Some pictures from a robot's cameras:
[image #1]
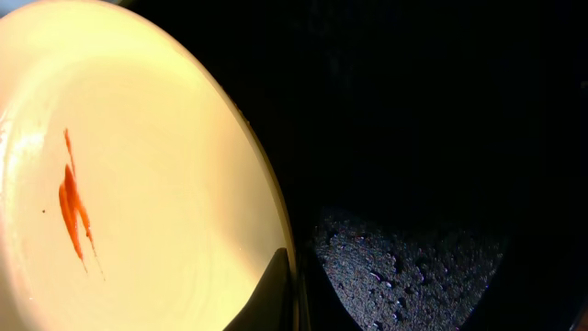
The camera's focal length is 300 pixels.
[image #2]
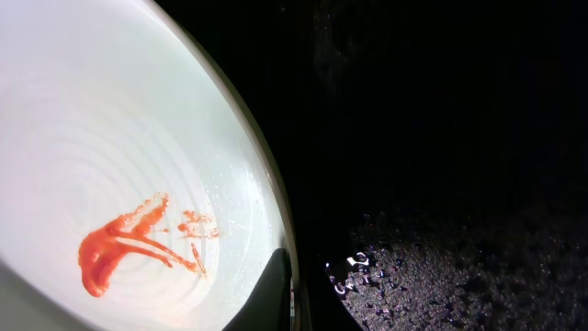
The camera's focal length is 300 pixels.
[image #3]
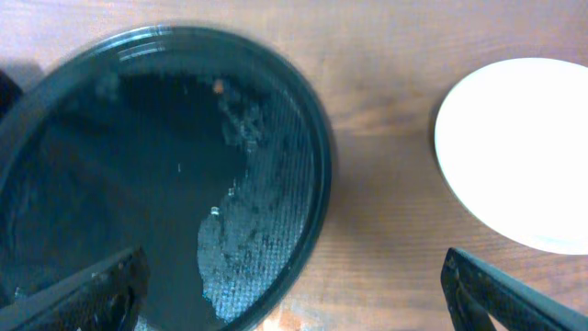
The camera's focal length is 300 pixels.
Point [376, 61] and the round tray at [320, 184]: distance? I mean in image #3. Approx. 16.7 cm
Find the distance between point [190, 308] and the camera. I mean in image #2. Approx. 12.6 cm
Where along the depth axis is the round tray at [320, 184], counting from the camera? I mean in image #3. Approx. 28.2 cm
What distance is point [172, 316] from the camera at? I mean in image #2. Approx. 13.1 cm
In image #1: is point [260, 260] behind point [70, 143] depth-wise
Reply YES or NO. NO
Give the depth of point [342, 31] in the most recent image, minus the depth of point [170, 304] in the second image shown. 23.5 cm
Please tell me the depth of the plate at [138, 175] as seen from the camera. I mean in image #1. Approx. 13.9 cm
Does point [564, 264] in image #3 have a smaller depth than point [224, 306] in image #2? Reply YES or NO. NO
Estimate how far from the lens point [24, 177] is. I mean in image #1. Approx. 15.6 cm
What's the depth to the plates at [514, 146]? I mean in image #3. Approx. 29.0 cm
